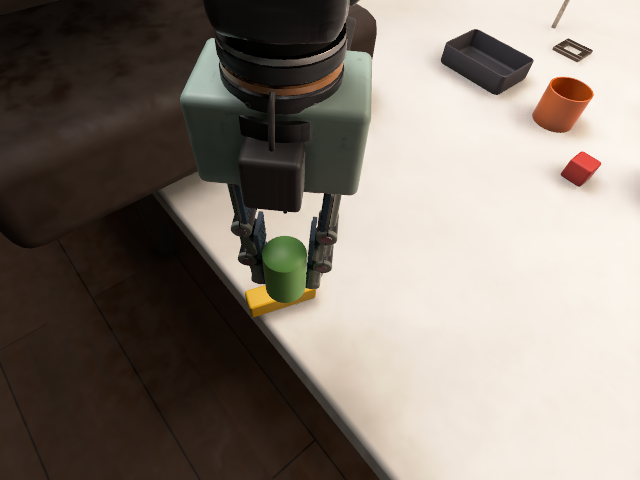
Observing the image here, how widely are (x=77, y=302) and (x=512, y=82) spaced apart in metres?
1.315

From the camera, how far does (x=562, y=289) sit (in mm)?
529

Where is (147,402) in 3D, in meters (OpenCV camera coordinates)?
(-0.468, 0.441, 1.129)

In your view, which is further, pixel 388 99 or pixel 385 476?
pixel 388 99

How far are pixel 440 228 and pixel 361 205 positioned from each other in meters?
0.114

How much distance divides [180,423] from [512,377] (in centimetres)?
93.1

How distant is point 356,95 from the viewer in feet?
0.681

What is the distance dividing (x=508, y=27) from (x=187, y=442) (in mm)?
1263

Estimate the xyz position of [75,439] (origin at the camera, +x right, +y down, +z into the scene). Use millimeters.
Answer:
(-627, 512, 1067)

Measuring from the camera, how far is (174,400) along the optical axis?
113.6 cm

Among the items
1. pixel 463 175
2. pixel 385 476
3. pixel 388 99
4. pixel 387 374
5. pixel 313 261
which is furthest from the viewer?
pixel 388 99

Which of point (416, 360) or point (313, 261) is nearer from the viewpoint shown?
point (313, 261)

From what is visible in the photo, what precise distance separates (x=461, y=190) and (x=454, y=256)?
0.124 meters

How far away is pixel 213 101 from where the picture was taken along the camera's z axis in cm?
20.1

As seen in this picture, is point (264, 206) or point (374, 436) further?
point (374, 436)

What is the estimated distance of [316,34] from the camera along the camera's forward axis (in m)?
0.171

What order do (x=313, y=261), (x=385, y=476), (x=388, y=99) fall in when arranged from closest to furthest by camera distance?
1. (x=313, y=261)
2. (x=385, y=476)
3. (x=388, y=99)

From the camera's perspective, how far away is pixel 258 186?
0.703 ft

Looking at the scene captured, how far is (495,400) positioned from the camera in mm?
442

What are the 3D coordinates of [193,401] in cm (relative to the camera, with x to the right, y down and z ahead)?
(-34.6, 44.2, 113.7)

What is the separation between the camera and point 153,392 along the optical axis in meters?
1.145

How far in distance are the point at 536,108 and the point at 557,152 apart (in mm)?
96

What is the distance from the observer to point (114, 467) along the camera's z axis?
1035 mm
